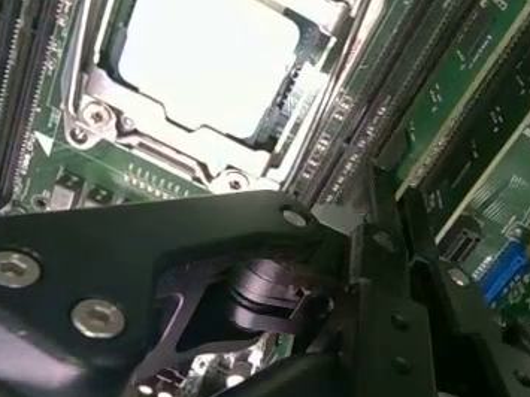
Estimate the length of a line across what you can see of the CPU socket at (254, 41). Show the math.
Real size ≈ 7.0 cm
Opposite edges: (107, 0), (353, 69)
Size in pixels = sqrt((353 - 107)^2 + (69 - 0)^2) = 255 px
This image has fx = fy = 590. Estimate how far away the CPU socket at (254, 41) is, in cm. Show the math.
Distance = focal length * real size / size in pixels = 590 * 7.0 / 255 = 16.2 cm
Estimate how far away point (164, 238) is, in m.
0.094
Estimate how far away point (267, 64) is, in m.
0.166
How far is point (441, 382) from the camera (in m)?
0.106
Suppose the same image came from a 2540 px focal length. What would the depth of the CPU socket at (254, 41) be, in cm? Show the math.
Distance = focal length * real size / size in pixels = 2540 * 7.0 / 255 = 69.7 cm
